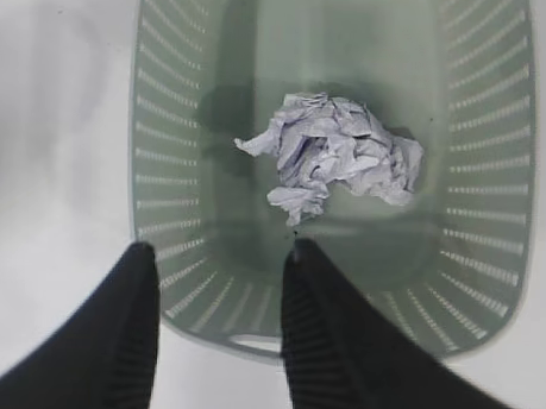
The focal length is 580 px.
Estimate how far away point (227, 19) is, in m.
0.331
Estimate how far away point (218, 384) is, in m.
0.310
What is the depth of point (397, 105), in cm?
31.1
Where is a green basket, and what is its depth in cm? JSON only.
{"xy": [196, 111], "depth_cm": 32.0}
